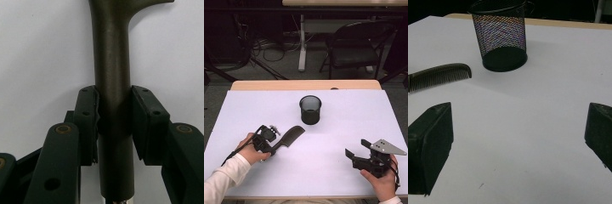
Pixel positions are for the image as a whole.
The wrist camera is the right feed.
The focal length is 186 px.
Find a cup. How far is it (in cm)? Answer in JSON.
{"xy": [499, 35], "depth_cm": 27.2}
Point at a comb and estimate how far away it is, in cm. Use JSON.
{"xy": [436, 77], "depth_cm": 31.7}
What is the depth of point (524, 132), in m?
0.213
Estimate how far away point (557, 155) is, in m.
0.186
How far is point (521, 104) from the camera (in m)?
0.250
